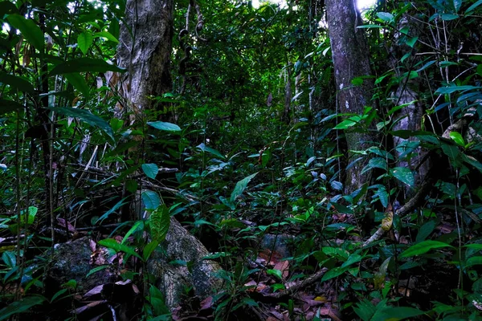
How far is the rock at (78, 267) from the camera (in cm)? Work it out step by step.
Opposite edges: (46, 273), (112, 273)
Actual span ≈ 31.5 cm
Span in the image = 112 - 46 = 66 px
Focal length ≈ 310 px
Distance from the camera = focal length × actual span / span in the image = 310 × 31.5 / 66 = 148.0 cm
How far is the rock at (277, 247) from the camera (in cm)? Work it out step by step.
Opposite edges: (261, 240), (293, 240)
Actual span ≈ 22.0 cm
Span in the image = 293 - 261 = 32 px
Distance from the camera = focal length × actual span / span in the image = 310 × 22.0 / 32 = 213.1 cm
